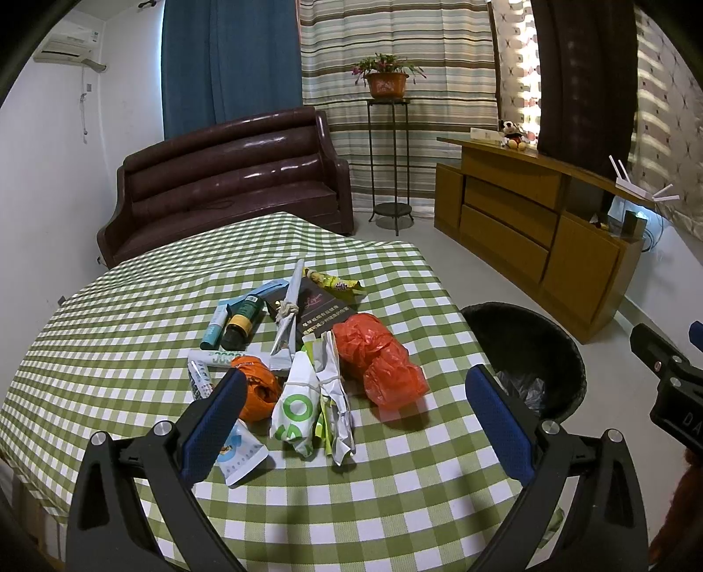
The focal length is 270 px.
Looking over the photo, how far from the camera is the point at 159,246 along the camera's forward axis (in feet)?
4.504

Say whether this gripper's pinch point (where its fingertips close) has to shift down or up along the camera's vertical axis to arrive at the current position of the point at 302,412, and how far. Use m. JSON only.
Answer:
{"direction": "down", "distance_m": 0.037}

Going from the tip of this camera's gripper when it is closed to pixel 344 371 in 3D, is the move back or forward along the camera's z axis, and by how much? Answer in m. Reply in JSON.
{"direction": "forward", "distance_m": 0.057}

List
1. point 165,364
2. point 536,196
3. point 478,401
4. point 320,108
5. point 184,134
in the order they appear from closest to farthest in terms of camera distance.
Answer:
point 478,401 → point 165,364 → point 536,196 → point 184,134 → point 320,108

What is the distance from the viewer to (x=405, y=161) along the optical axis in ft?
6.016

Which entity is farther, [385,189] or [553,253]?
[385,189]

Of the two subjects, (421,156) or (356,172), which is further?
(356,172)

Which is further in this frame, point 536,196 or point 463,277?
point 463,277

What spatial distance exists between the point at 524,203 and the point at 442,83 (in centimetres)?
122.9

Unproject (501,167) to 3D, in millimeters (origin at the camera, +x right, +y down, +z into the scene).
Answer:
(693, -610, 1046)

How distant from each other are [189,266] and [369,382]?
0.427 metres

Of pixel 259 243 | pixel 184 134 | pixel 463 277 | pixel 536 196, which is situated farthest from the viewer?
pixel 184 134

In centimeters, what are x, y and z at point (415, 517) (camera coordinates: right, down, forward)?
(3.4, 12.8, 11.3)

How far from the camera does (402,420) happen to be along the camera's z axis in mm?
171

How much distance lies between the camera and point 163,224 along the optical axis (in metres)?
1.535

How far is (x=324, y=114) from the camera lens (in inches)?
71.52

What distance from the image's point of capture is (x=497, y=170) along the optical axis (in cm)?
107.9

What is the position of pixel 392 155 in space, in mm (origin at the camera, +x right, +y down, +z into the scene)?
(270, -1051, 1832)

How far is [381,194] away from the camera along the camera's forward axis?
79.77 inches

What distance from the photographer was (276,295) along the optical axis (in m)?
0.272

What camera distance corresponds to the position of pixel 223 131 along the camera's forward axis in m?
1.634

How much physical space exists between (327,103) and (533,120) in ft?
5.243

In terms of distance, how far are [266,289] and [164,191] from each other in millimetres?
2153

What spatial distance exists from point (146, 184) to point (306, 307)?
2295 millimetres

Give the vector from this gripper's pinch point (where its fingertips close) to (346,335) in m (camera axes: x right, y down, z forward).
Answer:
(-0.007, -0.007, 0.053)

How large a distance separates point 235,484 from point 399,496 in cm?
10.6

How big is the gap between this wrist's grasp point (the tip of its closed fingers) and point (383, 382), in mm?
38
